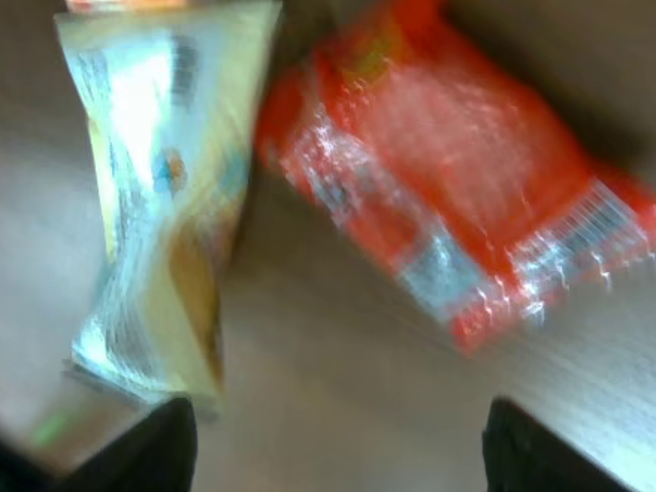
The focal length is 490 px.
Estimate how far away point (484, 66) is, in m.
0.184
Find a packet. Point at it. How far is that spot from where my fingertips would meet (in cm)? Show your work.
Where the fingertips would meet: at (336, 421), depth ≈ 9.5 cm
Packet: at (407, 135), depth ≈ 18.7 cm
Ahead = object depth - fingertip depth = 18.7 - 9.5 = 9.2 cm
Right of the fingertips ≈ 2.7 cm
Down from the fingertips ≈ -7.6 cm
Distance = √(ahead² + right² + down²) = √(9.2² + 2.7² + (-7.6)²) = 12.2 cm
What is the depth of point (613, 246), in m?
0.178
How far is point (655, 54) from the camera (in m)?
0.179
